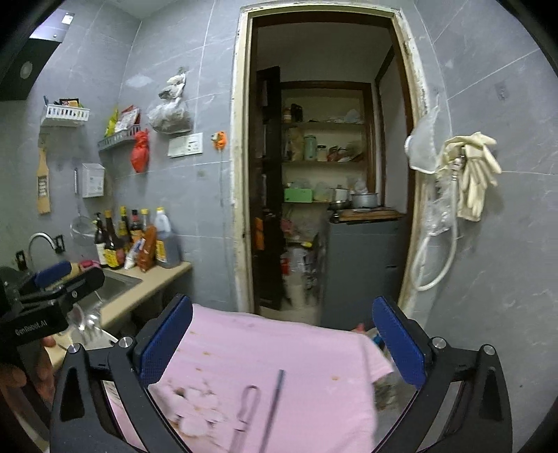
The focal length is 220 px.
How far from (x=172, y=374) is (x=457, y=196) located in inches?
33.46

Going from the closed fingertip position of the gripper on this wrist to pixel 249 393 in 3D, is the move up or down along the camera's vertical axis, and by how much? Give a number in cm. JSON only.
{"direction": "down", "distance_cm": 24.1}

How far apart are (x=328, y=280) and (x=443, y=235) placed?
2.218ft

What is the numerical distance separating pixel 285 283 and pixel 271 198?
707 mm

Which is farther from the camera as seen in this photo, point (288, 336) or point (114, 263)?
point (114, 263)

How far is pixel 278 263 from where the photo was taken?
1.648m

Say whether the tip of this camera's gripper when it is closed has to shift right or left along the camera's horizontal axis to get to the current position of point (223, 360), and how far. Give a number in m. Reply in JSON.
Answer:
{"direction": "left", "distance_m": 0.117}

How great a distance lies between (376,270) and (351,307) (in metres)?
0.271

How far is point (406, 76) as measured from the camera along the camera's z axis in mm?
576

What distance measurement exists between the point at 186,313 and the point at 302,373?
34.6 centimetres

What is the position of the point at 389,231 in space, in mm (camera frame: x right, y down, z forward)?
(591, -21, 1061)

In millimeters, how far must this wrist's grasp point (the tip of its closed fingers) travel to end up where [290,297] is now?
1742

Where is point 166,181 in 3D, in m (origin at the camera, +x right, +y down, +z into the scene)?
(-0.492, -0.232, 0.813)

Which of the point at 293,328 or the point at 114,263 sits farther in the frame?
the point at 114,263

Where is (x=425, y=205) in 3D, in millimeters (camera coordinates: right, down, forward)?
(532, -109, 652)

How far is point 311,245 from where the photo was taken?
1.954 meters

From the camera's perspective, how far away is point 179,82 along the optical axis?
25.50 inches

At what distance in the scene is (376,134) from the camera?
5.314 feet

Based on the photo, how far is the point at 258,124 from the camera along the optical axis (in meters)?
1.445

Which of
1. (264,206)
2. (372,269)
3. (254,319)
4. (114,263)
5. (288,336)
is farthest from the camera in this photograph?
(264,206)

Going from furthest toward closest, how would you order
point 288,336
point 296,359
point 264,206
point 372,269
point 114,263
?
point 264,206 → point 372,269 → point 114,263 → point 288,336 → point 296,359

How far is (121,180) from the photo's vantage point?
2.825 feet

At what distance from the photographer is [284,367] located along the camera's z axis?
363 millimetres

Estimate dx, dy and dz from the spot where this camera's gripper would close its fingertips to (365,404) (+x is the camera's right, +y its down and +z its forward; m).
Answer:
(0.144, 0.252, 0.130)

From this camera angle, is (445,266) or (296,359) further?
(445,266)

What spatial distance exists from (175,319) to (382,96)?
1974 mm

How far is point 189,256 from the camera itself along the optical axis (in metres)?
0.877
